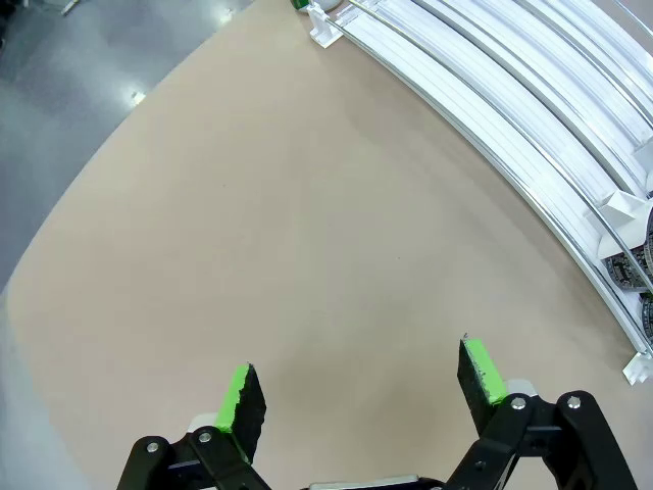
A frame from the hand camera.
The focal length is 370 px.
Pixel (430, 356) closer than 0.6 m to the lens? Yes
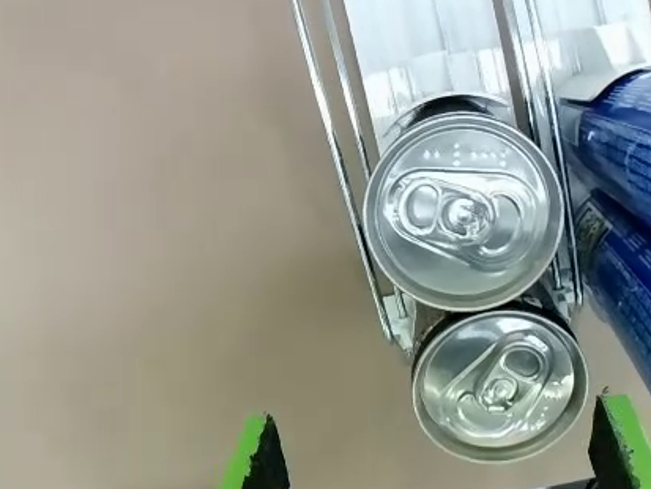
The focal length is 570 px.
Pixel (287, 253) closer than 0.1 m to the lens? No
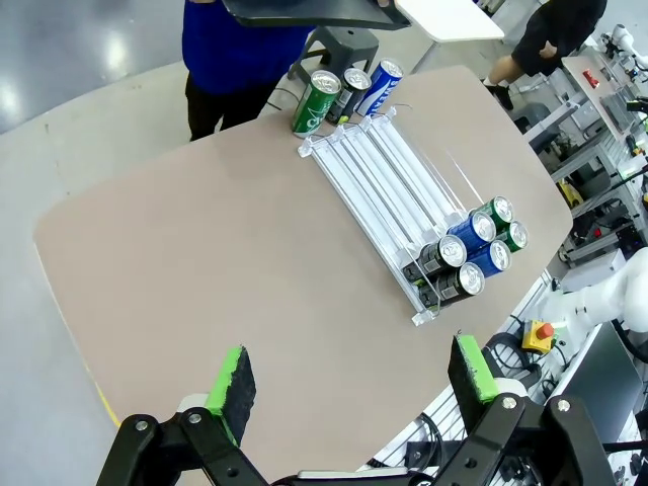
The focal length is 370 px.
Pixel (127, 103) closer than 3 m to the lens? Yes
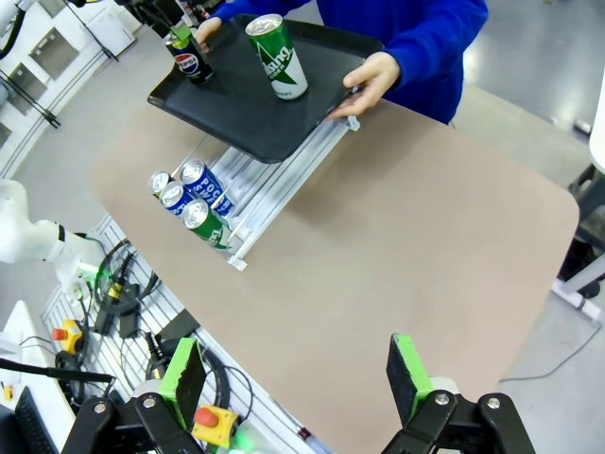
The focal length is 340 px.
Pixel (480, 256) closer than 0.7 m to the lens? Yes
